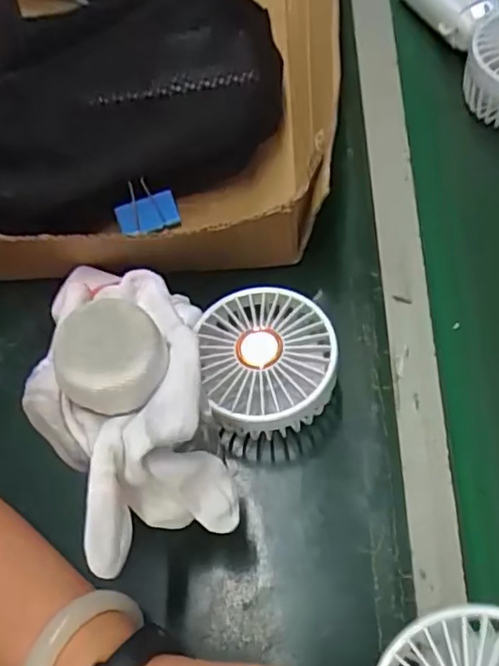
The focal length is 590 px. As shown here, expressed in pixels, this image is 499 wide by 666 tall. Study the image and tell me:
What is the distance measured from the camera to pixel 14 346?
1.347ft

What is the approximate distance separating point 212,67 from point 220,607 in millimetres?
345

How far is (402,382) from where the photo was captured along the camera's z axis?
0.390 m

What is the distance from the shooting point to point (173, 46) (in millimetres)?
448

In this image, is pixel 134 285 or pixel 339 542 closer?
pixel 134 285

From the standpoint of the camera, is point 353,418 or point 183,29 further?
point 183,29

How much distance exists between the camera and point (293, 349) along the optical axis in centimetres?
35.2

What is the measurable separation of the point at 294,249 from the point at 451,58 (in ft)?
0.800

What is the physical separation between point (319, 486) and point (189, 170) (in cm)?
22.3

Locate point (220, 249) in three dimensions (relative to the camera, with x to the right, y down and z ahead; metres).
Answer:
(-0.017, -0.046, 0.400)

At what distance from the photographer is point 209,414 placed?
0.330m

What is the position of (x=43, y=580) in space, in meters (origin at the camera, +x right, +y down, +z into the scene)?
(-0.104, 0.125, 0.279)

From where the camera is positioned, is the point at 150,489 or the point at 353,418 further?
the point at 353,418

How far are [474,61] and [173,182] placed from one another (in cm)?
24.6

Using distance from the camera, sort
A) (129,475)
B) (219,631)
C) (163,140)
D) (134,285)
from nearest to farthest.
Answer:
(129,475)
(134,285)
(219,631)
(163,140)

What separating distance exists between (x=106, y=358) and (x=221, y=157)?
230 millimetres

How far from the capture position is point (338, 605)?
31.0 centimetres

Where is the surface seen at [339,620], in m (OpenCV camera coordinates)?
(0.052, 0.165, 0.306)

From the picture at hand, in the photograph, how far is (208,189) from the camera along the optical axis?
45.4cm

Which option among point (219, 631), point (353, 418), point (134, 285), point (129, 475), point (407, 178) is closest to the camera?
point (129, 475)

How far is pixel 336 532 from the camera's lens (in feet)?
1.094

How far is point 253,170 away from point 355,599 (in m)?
0.303

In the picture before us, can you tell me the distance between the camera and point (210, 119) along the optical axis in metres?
0.444
